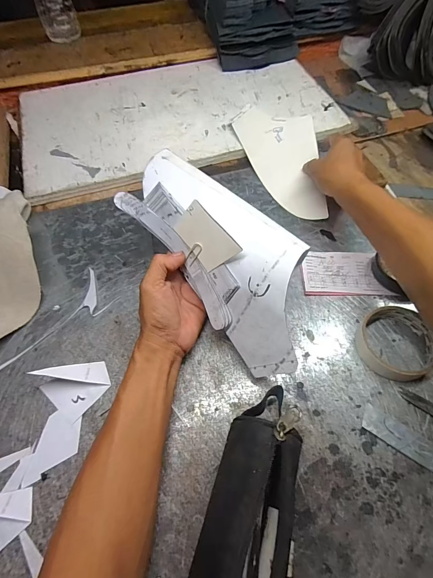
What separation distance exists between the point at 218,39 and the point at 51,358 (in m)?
0.69

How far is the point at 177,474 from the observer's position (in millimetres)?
295

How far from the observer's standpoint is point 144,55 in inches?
25.83

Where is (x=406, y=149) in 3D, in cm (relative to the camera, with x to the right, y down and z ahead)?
(37.6, -27.6, 60.4)

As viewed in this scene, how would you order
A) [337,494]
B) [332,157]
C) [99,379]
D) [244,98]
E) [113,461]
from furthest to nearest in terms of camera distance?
1. [244,98]
2. [332,157]
3. [99,379]
4. [337,494]
5. [113,461]

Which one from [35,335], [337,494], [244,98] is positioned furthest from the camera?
[244,98]

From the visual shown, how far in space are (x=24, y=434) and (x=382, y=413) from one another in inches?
14.71

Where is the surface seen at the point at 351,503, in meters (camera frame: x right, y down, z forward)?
(0.123, 0.196, 0.280)

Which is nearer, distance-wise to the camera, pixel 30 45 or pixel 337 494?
pixel 337 494

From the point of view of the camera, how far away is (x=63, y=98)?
2.061 feet

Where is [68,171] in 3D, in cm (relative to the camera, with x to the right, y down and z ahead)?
(-25.3, -20.0, 52.2)

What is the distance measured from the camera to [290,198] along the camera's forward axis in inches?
19.62

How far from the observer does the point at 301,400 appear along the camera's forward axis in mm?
331

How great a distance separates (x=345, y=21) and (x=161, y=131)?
55.1 centimetres

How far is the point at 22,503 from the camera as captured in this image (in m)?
0.28

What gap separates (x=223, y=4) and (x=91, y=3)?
1933mm

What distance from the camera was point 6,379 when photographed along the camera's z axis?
1.139 ft

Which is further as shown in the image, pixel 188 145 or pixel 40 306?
pixel 188 145

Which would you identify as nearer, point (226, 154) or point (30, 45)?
point (226, 154)

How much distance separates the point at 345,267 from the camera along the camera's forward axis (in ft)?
1.39

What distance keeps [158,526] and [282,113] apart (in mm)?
667

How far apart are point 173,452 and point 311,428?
143mm

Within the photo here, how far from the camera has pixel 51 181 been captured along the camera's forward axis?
20.07 inches
